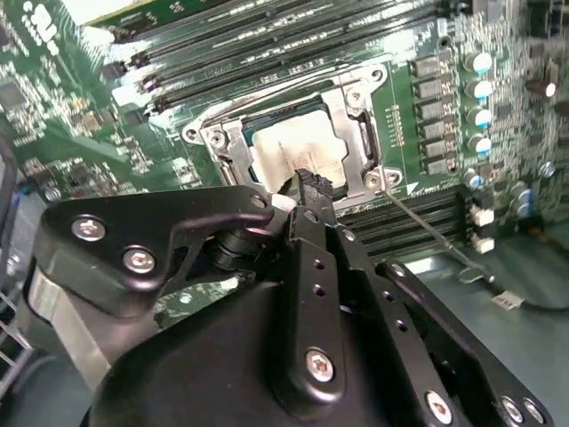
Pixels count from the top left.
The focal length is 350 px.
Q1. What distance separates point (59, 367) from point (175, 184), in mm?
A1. 166

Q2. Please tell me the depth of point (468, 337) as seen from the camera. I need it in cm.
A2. 9.7

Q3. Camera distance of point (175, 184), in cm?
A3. 19.2

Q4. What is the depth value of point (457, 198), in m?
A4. 0.197

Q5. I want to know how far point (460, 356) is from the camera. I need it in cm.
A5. 9.2

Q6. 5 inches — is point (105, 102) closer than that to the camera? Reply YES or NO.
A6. NO

